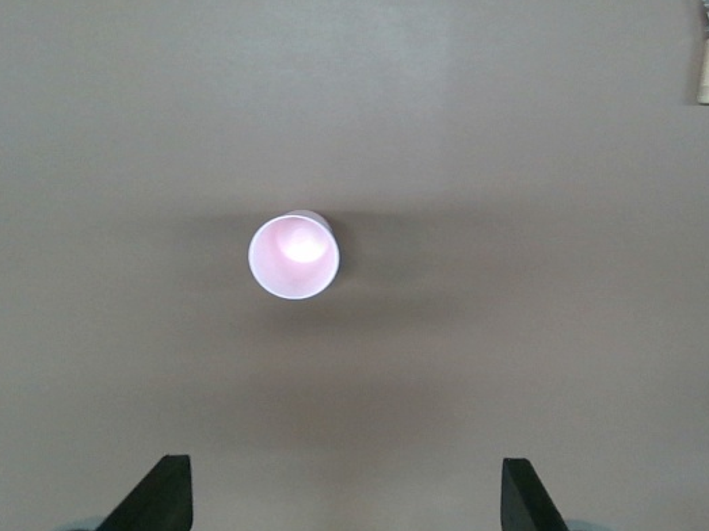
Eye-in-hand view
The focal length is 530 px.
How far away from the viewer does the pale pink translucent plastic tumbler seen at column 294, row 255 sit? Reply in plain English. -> Its depth is about 54.0 cm.
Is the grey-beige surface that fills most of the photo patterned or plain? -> Plain, with no pattern
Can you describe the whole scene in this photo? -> A round, open-topped cup with a pale pink inside stands on a plain greyish surface, with soft shadows around it. Two dark gripper fingers poke in along the bottom edge, and part of a pale object is cut off at the upper right edge.
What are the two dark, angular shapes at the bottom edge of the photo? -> They are the fingers of the gripper.
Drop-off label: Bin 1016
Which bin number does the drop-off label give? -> Bin 1016
